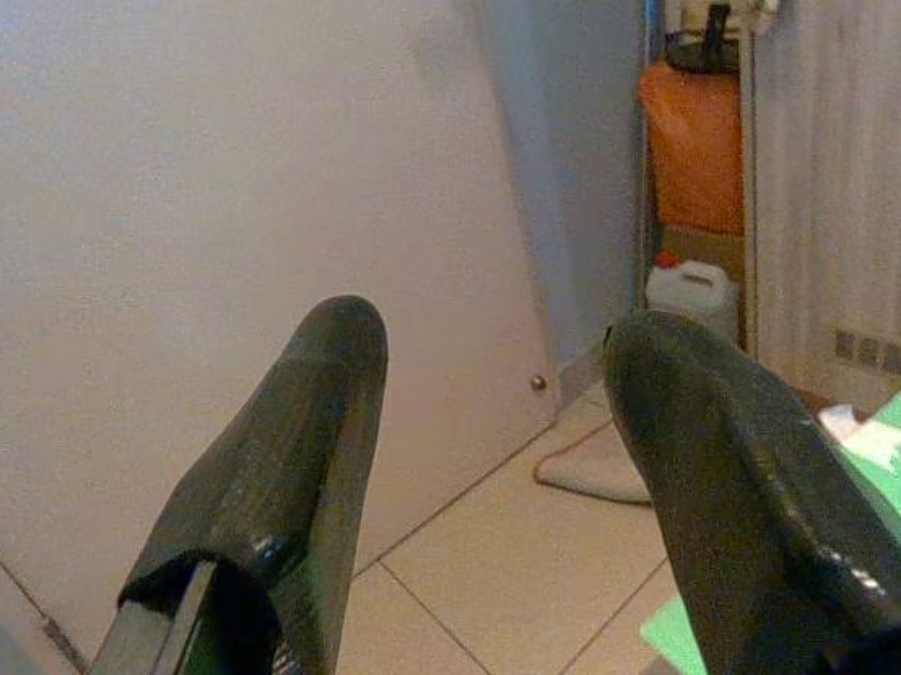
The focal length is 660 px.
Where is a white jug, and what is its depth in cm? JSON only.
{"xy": [693, 300], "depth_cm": 122.2}
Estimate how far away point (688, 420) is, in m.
0.08
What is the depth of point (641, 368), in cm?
9.0
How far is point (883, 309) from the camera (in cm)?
96.4
